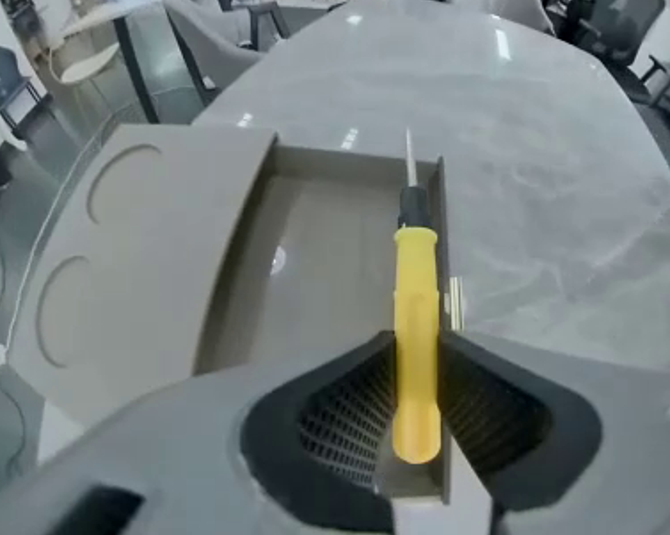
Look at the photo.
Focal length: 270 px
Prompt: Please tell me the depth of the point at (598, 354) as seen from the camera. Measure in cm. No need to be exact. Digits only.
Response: 16

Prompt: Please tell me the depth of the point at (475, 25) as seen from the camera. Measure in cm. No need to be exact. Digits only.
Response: 36

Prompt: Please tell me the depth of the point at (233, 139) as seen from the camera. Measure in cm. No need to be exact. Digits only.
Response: 20

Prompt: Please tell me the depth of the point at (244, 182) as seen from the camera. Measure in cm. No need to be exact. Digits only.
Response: 19

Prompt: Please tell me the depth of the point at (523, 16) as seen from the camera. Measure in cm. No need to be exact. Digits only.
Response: 65

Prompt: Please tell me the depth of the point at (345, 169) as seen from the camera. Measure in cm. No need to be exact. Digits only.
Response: 22

